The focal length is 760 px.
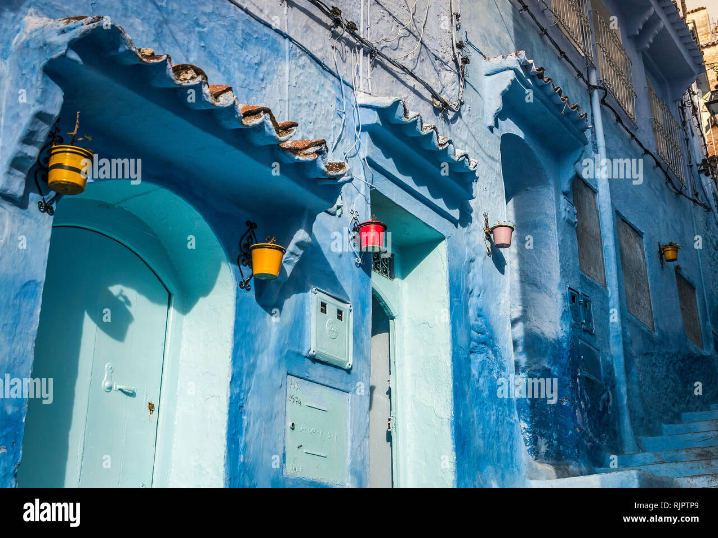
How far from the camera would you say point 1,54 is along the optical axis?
3.52 m

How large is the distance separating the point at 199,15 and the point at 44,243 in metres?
2.03

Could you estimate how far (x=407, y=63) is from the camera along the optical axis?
6.96 m

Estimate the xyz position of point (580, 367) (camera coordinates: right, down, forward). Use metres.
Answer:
(2.49, 1.11, 8.61)

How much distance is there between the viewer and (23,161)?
3426 mm

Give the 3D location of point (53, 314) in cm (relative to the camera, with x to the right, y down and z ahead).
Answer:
(-160, 24, 401)

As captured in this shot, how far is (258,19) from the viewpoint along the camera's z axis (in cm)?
530

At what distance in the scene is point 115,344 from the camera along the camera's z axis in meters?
4.32

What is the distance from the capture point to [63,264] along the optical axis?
4125 millimetres

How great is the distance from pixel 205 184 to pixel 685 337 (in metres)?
9.93

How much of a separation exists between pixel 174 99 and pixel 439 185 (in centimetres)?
339

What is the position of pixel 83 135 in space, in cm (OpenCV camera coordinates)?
(-139, -68, 386)

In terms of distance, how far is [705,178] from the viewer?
16.0m

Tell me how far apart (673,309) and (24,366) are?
425 inches

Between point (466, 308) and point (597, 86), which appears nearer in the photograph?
point (466, 308)

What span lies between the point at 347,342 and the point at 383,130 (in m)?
1.79

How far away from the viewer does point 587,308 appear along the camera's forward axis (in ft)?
30.2

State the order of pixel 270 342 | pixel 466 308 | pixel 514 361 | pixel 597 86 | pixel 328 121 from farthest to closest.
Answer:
pixel 597 86
pixel 514 361
pixel 466 308
pixel 328 121
pixel 270 342

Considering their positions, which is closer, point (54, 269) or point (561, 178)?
point (54, 269)

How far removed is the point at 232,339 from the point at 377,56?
3.15 m

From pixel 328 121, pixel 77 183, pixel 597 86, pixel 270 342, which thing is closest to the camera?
pixel 77 183
